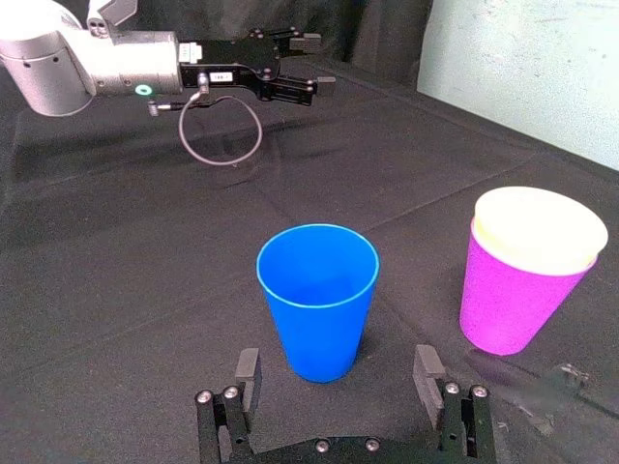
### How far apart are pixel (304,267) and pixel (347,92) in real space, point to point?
It comes to 49.1 centimetres.

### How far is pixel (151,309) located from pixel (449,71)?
I get 87.8 centimetres.

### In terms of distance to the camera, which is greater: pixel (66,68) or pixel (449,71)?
That would be pixel (449,71).

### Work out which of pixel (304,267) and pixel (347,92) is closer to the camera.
That's pixel (304,267).

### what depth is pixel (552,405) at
21.7 centimetres.

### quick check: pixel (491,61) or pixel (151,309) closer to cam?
Pixel (151,309) is closer.

